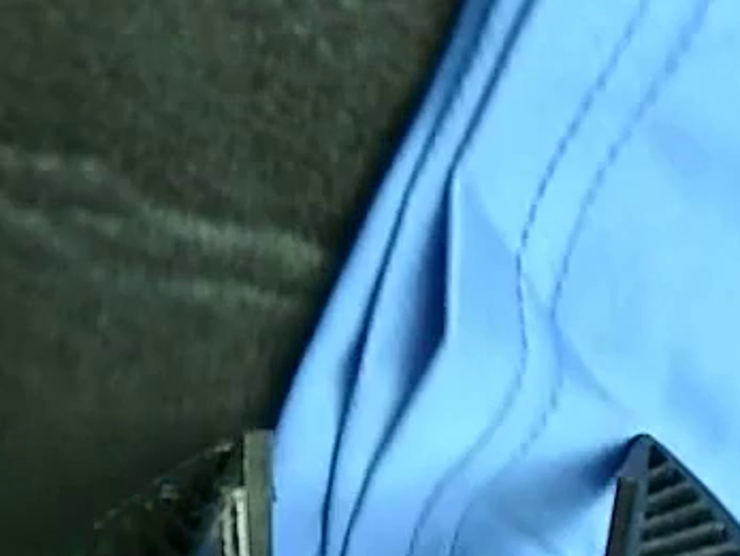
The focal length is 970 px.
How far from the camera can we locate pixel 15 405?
131 mm

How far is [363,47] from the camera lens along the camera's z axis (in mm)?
117

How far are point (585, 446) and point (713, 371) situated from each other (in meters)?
0.021

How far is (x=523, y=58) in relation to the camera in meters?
0.118

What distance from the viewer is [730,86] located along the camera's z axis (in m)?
0.123

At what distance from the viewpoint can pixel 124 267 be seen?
4.92 inches

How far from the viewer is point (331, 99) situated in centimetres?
11.9

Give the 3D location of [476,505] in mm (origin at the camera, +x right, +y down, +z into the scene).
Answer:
(15, 32, 134)

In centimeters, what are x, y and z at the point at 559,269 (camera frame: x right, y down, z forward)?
(2.5, -0.1, 12.8)

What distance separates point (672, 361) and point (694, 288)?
1.1 cm

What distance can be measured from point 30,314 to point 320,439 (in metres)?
0.042

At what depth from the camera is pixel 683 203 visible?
12.9 cm

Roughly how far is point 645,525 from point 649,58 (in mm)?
56

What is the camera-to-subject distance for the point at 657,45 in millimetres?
120

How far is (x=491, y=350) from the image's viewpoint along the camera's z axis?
0.128 meters

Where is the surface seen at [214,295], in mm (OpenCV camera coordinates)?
(-21, 2, 127)

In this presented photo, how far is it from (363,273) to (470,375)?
0.020 m

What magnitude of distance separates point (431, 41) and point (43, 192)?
0.051 metres
